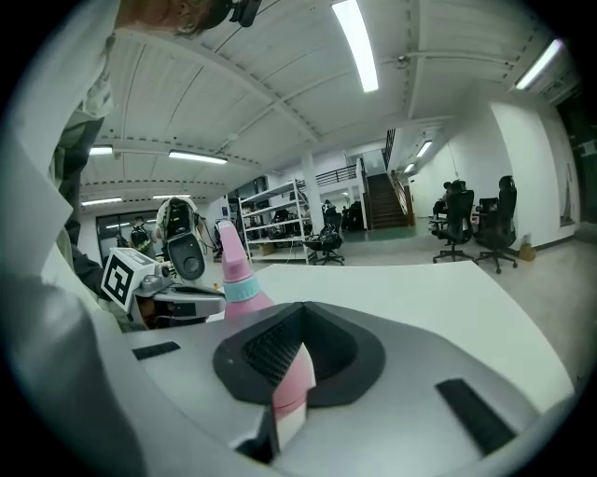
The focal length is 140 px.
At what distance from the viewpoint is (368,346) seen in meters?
0.051

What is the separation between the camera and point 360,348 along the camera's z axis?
0.050m

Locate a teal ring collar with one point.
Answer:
[243,291]

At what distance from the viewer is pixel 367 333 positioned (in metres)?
0.059

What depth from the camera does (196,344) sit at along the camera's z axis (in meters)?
0.045

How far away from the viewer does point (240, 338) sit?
55mm
